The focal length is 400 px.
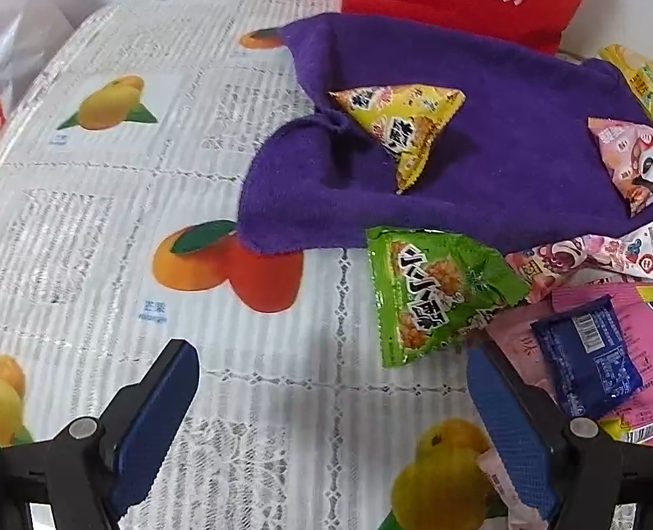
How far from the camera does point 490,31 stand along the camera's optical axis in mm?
308

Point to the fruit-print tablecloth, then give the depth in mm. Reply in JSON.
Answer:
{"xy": [143, 243], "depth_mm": 214}

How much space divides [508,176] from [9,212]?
1.155 ft

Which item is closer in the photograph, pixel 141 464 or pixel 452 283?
pixel 141 464

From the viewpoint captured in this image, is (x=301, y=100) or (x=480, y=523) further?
(x=301, y=100)

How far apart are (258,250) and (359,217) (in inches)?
2.23

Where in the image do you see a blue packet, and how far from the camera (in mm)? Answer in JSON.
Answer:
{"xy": [586, 364], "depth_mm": 168}

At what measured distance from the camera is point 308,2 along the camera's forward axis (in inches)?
14.85

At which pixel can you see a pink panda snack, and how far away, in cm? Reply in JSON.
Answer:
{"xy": [642, 164], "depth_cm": 24.6}

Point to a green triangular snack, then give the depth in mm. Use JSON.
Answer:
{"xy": [432, 302], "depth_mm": 184}

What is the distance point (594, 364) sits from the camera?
0.167 metres

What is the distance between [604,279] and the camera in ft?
0.651

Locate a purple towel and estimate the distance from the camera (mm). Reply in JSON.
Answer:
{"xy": [471, 177], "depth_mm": 258}

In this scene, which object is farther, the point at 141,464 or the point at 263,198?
the point at 263,198

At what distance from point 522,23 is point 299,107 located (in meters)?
0.231

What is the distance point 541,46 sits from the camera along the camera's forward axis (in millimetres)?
315

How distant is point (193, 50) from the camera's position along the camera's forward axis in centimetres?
31.1

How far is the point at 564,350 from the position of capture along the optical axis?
176 millimetres

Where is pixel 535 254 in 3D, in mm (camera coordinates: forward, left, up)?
(213, -122, 4)

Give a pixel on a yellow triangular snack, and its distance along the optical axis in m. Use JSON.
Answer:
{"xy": [399, 124], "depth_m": 0.222}

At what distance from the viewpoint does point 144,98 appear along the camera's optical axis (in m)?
0.273

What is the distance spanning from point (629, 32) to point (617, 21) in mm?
28

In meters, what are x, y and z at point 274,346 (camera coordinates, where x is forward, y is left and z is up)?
(0.196, 0.026, -0.040)
